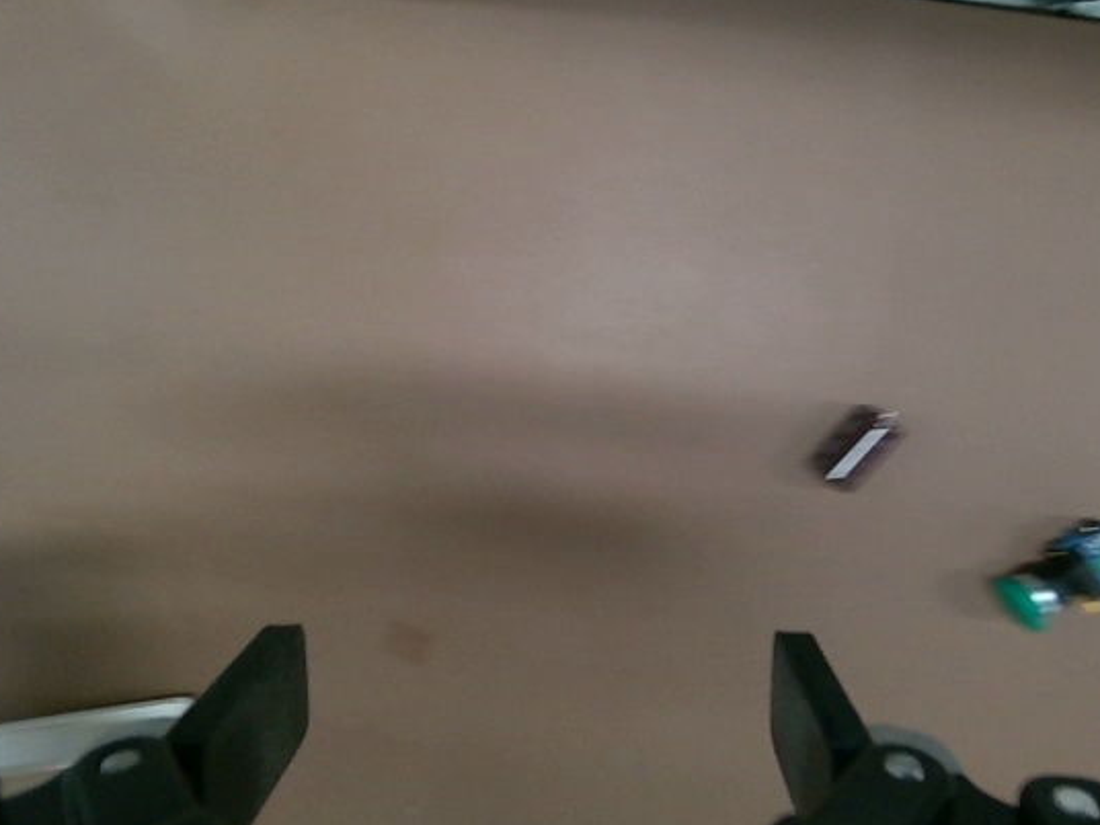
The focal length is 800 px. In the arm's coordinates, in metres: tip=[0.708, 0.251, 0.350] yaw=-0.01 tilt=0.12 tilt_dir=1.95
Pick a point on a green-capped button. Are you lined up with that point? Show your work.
Green-capped button: at (1062, 569)
Going straight down, the gripper lands at: (602, 448)
Error right in the picture ≈ 0.283 m
Error up in the picture ≈ -0.076 m
Picture right, in the arm's axes = (cos(yaw), sin(yaw)) = (cos(-0.01), sin(-0.01)) = (1.000, -0.010)
Picture up, in the arm's axes = (-sin(yaw), cos(yaw)) = (0.010, 1.000)
Move = error right · picture right + error up · picture up = 0.283 · (1.000, -0.010) + (-0.076) · (0.010, 1.000) = (0.282, -0.079) m
New position = tip + move = (0.708, 0.251) + (0.282, -0.079) = (0.990, 0.172) m
Distance to move = √(0.282² + (-0.079)²) = 0.293 m
Lined up (within 0.02 m)? 0.293 ≥ 0.02, so no
